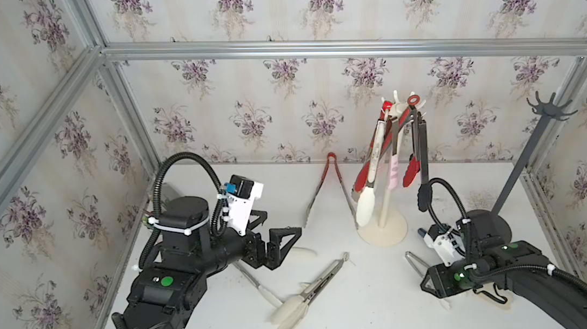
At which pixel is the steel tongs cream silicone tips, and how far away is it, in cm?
(289, 313), 88.1 cm
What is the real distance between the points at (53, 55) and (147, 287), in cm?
61.4
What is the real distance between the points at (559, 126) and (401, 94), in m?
0.471
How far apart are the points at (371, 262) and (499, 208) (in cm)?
35.0
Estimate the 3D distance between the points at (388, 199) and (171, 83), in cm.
65.2
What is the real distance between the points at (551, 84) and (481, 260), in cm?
68.2
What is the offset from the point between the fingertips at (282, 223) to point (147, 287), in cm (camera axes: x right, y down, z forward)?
-15.1, 7.3, -21.1
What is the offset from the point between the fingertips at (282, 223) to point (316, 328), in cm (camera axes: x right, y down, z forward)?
5.4, 25.2, 17.2
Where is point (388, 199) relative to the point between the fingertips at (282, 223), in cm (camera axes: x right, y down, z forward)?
23.1, -4.5, 24.9
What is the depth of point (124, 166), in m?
1.106
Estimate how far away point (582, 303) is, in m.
0.509
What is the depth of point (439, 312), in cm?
92.4
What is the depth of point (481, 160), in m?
1.276
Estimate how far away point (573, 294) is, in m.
0.525
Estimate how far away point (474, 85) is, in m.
1.088
